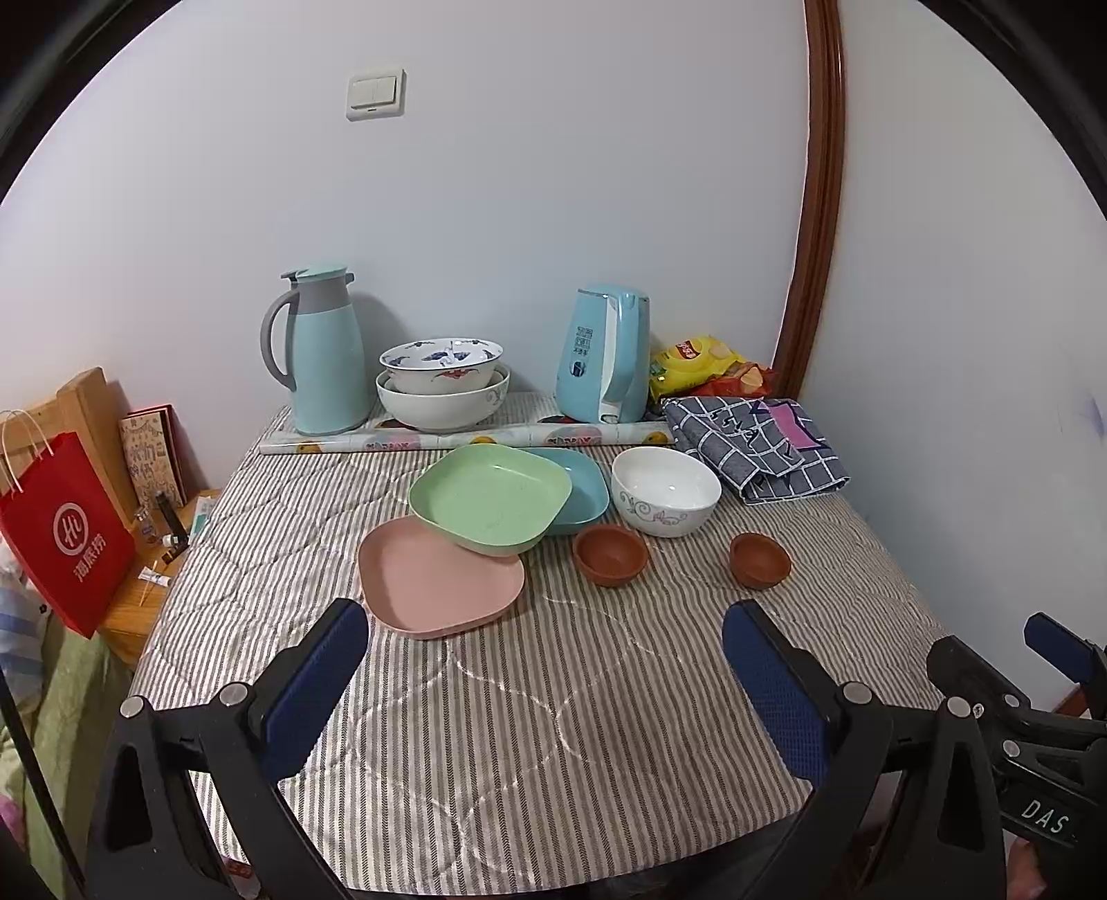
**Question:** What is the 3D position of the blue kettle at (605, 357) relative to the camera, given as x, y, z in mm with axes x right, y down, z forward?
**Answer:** (82, -172, 571)

